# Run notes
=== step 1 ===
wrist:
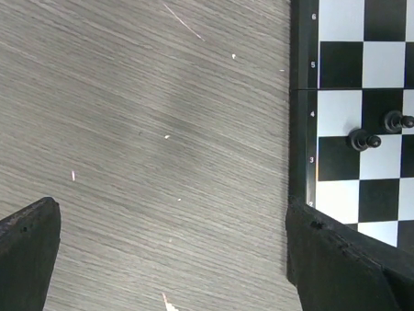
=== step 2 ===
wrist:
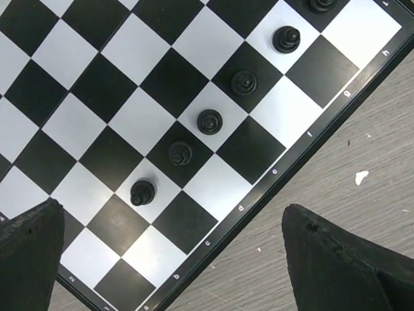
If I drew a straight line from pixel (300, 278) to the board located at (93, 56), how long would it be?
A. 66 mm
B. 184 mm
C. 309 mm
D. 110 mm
B. 184 mm

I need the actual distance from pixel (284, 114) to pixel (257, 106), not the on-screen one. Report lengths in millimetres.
17 mm.

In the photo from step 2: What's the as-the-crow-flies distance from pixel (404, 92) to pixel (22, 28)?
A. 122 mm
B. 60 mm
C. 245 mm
C. 245 mm

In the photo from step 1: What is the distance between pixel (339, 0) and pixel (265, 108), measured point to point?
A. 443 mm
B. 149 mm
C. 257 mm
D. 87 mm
D. 87 mm

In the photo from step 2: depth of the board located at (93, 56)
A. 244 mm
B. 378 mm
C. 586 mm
A. 244 mm

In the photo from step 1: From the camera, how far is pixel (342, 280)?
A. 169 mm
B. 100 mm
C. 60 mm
B. 100 mm

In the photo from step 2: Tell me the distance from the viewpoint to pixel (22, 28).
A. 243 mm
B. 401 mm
A. 243 mm

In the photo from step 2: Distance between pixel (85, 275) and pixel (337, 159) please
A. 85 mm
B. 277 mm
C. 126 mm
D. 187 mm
D. 187 mm

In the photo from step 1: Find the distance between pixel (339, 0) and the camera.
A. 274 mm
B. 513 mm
A. 274 mm

